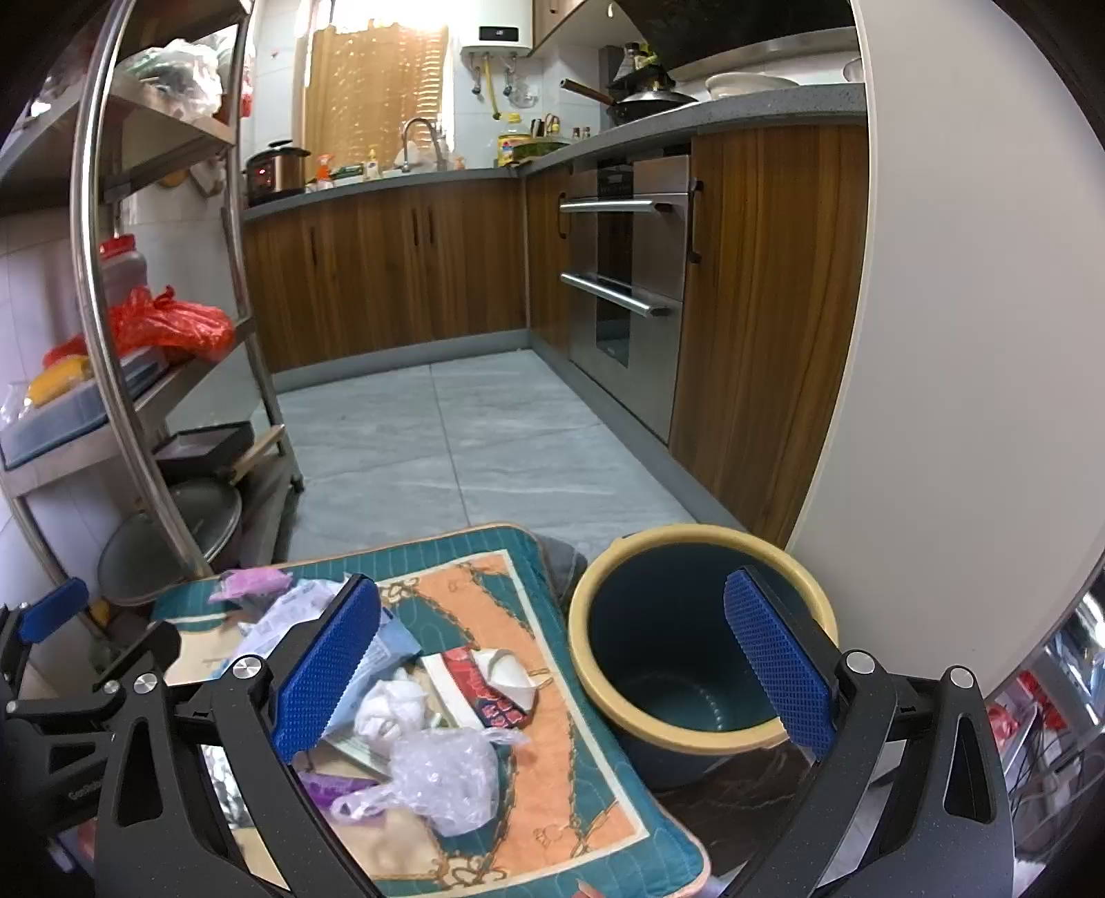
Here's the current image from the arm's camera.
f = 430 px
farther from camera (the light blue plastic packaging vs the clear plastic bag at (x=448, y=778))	the light blue plastic packaging
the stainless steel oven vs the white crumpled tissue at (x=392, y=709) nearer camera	the white crumpled tissue
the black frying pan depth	89 centimeters
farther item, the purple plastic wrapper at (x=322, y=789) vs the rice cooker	the rice cooker
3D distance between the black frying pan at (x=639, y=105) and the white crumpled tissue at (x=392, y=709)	139 centimeters
